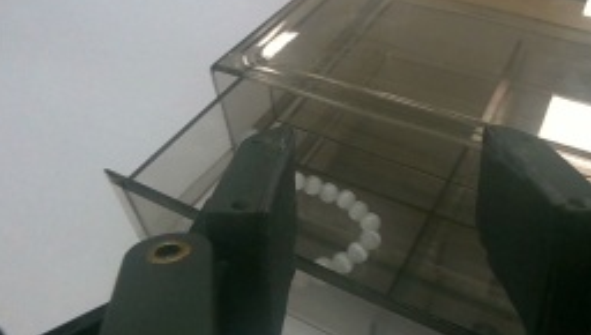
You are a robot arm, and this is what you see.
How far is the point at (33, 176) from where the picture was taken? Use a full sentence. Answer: The distance between the lens and the point at (33, 176) is 28.6 centimetres.
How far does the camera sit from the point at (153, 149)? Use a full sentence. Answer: Measured from the camera, the point at (153, 149) is 29.4 centimetres away.
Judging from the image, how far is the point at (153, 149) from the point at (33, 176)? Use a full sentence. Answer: The point at (153, 149) and the point at (33, 176) sit about 6.3 centimetres from each other.
